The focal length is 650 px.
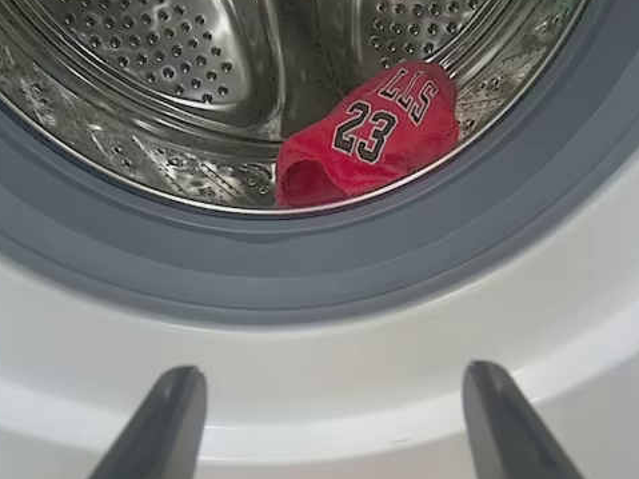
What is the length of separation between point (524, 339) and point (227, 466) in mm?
166

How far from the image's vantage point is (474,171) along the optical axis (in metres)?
0.307

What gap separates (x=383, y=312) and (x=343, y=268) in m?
0.030

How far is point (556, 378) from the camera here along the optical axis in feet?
1.019

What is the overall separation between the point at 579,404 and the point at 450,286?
0.314 feet

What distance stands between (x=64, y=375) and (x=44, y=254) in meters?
0.071

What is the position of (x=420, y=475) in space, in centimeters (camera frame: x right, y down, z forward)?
(5.5, 12.8, 34.1)

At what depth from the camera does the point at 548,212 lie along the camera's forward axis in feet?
0.908

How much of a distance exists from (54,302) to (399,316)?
0.155 meters

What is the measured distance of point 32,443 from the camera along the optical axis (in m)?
0.315

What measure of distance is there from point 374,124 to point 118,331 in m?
0.159

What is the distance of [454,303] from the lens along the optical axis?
295mm

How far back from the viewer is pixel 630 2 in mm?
263

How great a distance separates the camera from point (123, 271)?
289 millimetres

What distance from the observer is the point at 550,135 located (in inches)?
11.41

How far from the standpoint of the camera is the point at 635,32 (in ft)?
0.860

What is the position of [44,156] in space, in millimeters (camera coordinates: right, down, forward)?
(-121, -36, 296)

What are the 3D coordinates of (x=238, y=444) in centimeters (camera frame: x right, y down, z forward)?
(-4.2, 10.5, 32.6)
